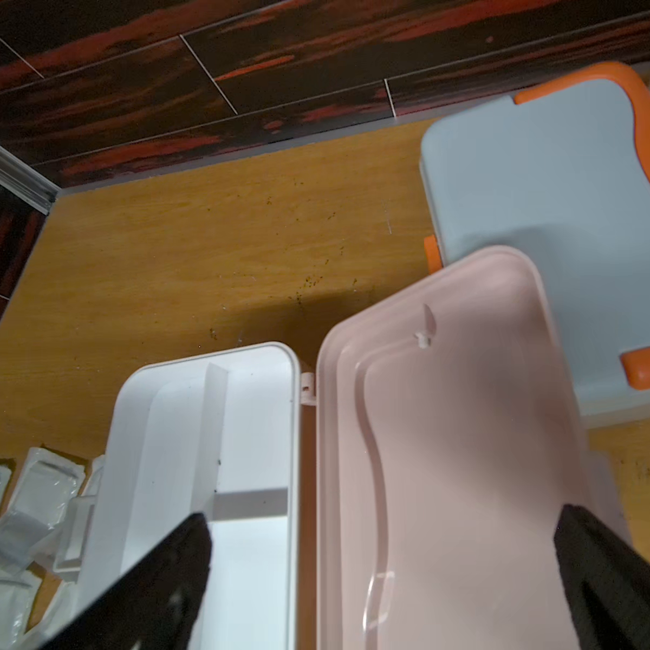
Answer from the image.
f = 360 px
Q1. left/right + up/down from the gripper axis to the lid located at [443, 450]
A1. Right by 34 mm and down by 57 mm.

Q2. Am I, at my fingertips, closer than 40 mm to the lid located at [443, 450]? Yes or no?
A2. No.

